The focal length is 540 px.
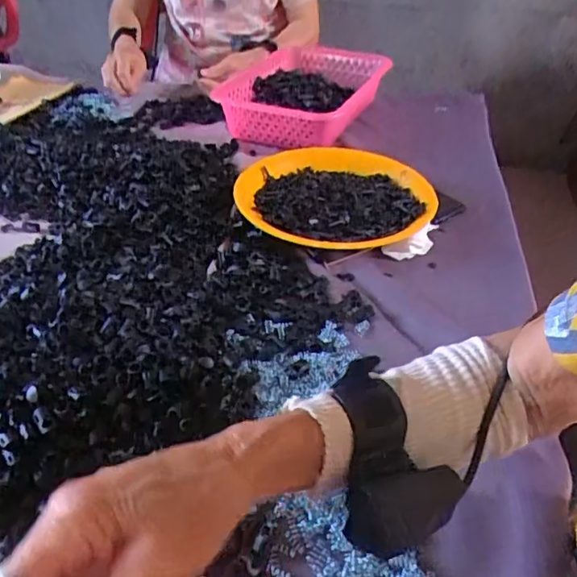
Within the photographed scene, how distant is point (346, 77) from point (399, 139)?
0.19 m

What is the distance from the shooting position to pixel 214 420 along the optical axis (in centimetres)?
42.0

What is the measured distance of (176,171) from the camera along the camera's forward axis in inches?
27.67

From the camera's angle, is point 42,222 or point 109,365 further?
point 42,222

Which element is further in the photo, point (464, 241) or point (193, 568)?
point (464, 241)

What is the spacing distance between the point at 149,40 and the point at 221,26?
185 millimetres

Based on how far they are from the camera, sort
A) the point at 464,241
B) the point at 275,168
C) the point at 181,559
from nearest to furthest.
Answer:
the point at 181,559, the point at 464,241, the point at 275,168

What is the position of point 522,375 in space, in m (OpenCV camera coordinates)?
(0.144, 0.053, 0.331)

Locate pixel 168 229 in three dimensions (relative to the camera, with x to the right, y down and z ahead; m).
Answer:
(-0.141, -0.069, 0.632)

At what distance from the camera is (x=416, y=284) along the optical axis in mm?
584

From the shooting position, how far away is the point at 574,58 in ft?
5.05

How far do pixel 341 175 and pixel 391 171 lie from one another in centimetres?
6.9

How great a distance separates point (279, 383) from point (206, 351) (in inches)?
2.72

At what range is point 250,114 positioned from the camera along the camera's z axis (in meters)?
0.81

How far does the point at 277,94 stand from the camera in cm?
91.5

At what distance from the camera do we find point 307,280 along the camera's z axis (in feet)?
1.89

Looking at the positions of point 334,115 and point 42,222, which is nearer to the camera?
point 42,222

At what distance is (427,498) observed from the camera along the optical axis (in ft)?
0.99

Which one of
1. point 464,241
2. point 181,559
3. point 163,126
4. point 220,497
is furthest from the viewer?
point 163,126

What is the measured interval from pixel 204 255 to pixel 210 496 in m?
0.42

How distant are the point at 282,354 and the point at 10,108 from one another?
31.26 inches

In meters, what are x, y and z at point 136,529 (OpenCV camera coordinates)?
(-0.058, 0.092, 0.207)

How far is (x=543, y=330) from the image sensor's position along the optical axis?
31.9cm
